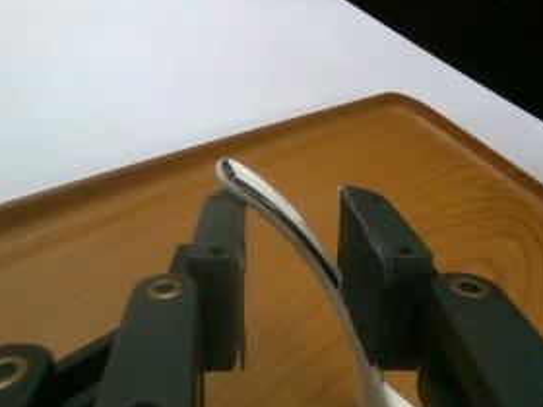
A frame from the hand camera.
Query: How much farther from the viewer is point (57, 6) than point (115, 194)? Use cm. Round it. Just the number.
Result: 11
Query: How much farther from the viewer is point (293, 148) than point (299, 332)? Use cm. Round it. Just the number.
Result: 9
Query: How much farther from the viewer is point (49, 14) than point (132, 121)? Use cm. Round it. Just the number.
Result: 5
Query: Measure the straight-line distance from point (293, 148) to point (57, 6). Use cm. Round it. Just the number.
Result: 20
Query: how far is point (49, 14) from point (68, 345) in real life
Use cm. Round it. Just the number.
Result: 24
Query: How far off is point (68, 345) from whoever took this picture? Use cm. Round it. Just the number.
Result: 13
